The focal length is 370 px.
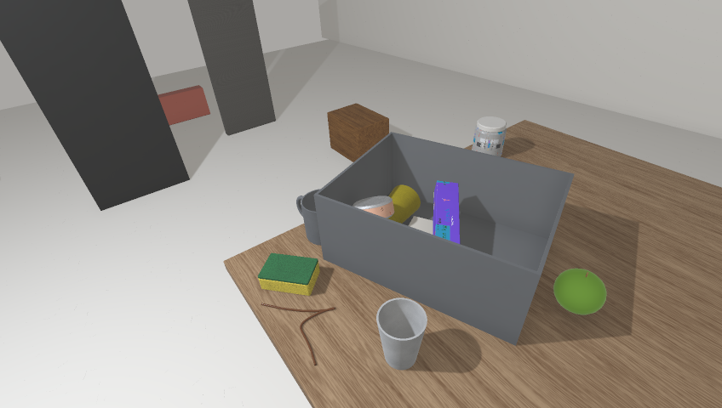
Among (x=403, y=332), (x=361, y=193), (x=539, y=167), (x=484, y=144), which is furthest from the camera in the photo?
(x=484, y=144)

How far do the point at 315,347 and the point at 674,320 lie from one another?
0.618 m

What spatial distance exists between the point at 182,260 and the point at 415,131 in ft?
6.157

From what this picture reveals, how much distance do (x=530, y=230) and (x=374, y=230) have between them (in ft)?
1.284

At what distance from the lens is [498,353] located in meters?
0.602

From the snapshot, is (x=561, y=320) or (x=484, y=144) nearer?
(x=561, y=320)

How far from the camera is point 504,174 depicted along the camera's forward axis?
783 mm

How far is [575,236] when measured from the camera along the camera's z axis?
81.4 cm

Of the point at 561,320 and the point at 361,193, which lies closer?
the point at 561,320

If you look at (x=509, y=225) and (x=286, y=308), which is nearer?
(x=286, y=308)

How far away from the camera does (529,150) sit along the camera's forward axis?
3.707 feet

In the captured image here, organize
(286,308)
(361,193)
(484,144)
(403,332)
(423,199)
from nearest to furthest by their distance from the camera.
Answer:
(403,332)
(286,308)
(361,193)
(423,199)
(484,144)

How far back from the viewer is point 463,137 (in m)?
2.758

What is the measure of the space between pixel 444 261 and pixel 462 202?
31.7cm

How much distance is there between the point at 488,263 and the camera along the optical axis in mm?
549

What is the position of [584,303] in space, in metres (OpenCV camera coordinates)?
(0.371, 0.166, 0.614)

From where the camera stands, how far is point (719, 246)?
0.770 m

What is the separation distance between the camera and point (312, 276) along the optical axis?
718 millimetres

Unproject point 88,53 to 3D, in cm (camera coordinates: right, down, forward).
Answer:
(-135.3, -74.9, 183.2)

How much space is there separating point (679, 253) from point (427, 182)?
0.534 meters

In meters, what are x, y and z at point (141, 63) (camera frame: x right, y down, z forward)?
(-1.178, -0.757, 1.985)

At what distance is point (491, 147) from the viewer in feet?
3.478

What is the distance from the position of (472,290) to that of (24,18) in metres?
2.204
